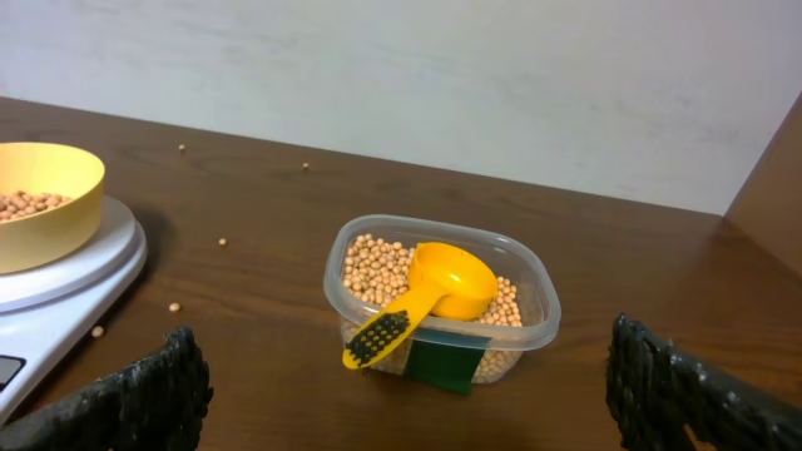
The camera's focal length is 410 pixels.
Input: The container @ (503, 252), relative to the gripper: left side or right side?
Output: right
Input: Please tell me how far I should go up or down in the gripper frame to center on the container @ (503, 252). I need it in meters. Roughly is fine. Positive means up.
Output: -0.09
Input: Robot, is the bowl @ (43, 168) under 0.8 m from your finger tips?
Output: yes
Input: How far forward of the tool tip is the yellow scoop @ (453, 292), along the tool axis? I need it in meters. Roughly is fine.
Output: 0.15
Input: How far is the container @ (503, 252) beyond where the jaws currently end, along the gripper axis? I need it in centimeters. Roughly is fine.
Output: 22
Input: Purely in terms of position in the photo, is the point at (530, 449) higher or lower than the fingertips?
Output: lower
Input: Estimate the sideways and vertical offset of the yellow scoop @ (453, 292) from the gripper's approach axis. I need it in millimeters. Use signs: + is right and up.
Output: (+35, -80)
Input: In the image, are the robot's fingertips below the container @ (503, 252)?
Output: yes
